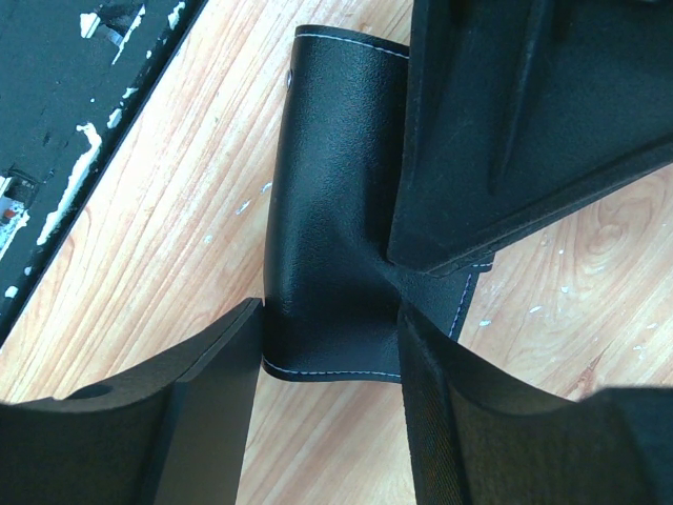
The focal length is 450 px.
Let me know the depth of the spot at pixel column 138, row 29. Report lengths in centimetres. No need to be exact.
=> 14 cm from the camera.
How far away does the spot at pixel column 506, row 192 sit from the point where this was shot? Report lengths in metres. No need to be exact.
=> That's 0.10 m.
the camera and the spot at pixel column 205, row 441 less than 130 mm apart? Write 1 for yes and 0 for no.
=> 1
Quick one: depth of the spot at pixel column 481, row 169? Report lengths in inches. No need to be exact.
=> Looks like 4 in.
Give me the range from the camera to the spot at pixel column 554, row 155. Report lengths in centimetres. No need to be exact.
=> The spot at pixel column 554, row 155 sits about 9 cm away.
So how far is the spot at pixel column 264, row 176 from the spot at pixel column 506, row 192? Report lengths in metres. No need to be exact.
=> They're about 0.08 m apart.
